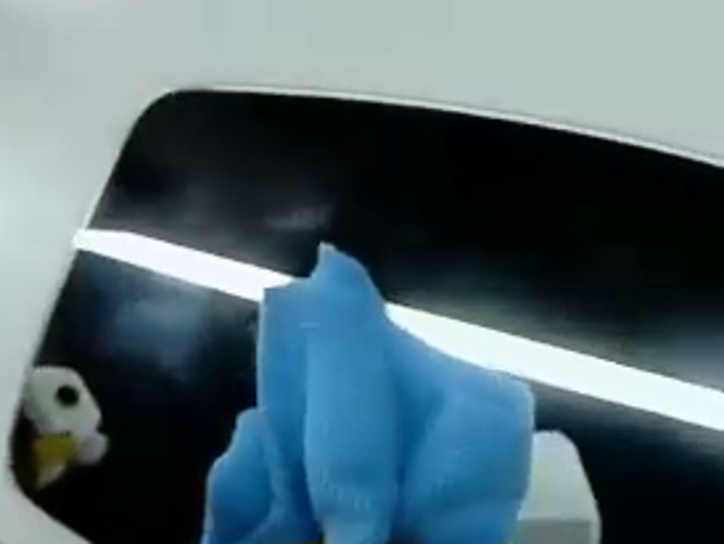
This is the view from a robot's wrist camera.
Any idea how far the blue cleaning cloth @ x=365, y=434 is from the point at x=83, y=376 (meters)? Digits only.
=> 0.106
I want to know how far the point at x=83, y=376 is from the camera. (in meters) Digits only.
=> 0.164
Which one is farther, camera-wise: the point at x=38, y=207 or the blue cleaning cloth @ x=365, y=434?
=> point at x=38, y=207
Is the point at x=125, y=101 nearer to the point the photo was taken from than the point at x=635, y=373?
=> no
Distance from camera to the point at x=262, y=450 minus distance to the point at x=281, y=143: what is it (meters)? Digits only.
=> -0.056
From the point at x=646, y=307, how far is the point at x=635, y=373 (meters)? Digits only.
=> 0.018
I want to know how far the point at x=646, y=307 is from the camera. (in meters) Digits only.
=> 0.130
